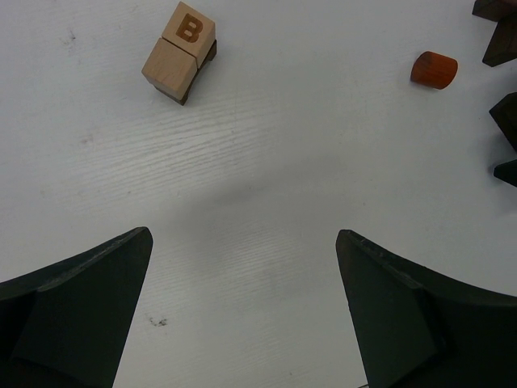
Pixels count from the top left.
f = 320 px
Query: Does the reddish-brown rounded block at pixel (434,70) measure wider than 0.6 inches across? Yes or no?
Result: yes
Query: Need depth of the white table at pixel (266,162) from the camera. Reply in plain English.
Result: Looking through the camera, the white table at pixel (266,162) is about 12.1 inches away.
